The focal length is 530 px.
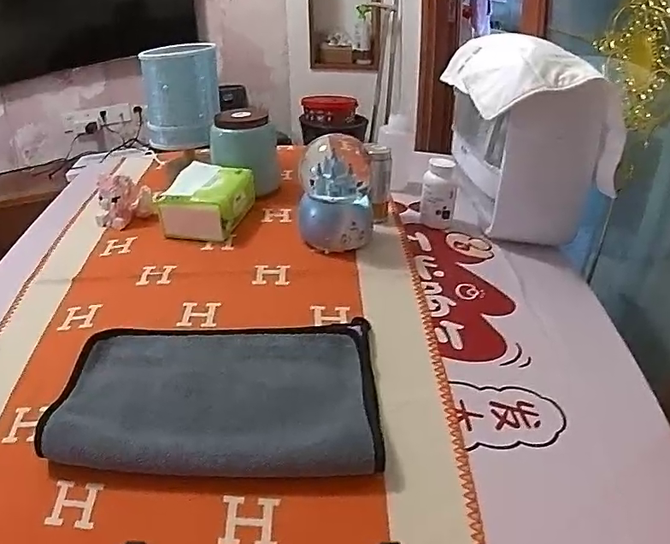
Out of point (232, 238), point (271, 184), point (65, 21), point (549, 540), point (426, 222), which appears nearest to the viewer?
point (549, 540)

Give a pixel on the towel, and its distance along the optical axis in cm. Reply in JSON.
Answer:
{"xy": [214, 403], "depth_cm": 44.6}

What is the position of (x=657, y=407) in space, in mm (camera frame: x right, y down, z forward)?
(368, 123, 496)

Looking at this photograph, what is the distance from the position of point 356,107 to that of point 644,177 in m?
1.355

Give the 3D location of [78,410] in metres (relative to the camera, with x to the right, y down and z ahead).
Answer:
(-0.233, 0.118, 0.421)

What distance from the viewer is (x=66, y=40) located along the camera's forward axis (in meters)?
1.964

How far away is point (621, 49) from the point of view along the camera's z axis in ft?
2.052

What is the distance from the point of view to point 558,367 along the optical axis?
53.8cm

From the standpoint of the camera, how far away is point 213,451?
15.20 inches

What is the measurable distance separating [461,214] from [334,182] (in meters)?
0.265

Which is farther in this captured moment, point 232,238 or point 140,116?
point 140,116

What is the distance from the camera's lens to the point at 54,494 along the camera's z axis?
363 millimetres

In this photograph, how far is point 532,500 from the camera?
387mm

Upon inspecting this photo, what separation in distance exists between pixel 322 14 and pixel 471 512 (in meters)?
2.116

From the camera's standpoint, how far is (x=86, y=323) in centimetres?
56.8

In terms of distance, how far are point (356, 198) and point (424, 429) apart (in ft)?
1.106

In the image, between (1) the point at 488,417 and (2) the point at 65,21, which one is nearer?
(1) the point at 488,417

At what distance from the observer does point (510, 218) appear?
737 mm
